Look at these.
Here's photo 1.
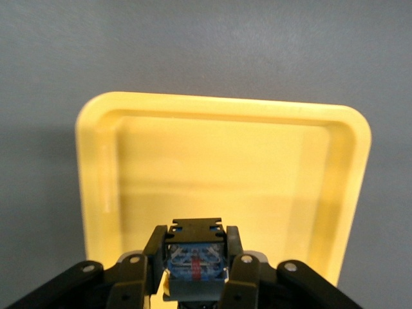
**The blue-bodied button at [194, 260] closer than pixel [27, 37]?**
Yep

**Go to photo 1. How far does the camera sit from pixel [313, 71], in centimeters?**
24.2 cm

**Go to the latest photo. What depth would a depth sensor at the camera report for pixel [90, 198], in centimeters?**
23.1 cm

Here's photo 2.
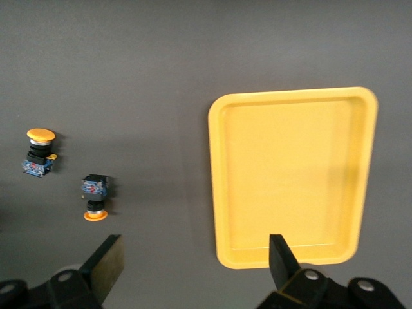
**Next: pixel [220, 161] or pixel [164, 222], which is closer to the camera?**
Pixel [220, 161]

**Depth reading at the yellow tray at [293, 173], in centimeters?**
45.2 cm

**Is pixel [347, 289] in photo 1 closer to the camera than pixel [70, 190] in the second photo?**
Yep

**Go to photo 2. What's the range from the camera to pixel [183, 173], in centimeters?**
45.6 cm

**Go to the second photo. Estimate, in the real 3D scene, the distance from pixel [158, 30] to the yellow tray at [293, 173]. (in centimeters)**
33.2 cm

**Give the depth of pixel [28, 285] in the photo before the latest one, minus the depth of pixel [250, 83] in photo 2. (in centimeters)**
-11.8 cm

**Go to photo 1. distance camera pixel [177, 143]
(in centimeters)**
25.0 cm

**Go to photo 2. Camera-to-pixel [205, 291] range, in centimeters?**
54.3 cm

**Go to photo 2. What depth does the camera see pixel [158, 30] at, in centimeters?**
38.3 cm

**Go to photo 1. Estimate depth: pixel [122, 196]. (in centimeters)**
26.0 cm

